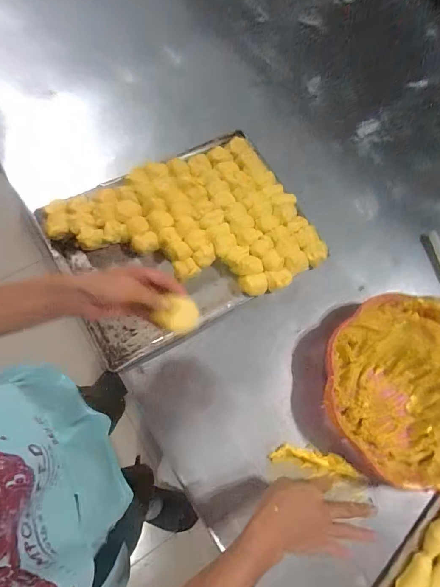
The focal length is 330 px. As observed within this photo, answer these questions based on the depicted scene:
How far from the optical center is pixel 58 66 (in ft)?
3.064

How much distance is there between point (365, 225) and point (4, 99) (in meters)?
1.118

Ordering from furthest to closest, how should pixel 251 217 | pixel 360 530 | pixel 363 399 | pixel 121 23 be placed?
pixel 121 23, pixel 251 217, pixel 363 399, pixel 360 530

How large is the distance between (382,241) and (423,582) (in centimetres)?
54.9

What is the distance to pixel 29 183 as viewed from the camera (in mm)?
1308

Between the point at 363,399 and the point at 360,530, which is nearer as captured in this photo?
the point at 360,530

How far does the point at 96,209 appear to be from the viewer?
23.33 inches

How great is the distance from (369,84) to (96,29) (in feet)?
2.010

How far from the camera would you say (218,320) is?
1.913 ft

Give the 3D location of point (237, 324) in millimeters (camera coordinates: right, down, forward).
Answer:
(31, 56, 588)

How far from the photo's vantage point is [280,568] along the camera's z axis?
484 mm

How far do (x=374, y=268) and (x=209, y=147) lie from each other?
406 millimetres

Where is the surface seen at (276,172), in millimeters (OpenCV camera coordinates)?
(116, -248, 697)

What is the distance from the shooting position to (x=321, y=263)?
640mm

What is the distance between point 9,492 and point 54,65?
3.505 feet

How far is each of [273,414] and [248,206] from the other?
1.199 ft

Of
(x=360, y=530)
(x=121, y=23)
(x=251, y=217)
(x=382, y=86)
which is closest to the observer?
(x=360, y=530)

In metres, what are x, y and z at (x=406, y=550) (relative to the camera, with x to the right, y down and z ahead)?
(0.276, 0.383, 0.488)

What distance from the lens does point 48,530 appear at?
31.6 centimetres

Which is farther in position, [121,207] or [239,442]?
[121,207]

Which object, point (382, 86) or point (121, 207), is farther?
point (382, 86)

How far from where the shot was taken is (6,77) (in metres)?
0.974

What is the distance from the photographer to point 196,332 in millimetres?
572
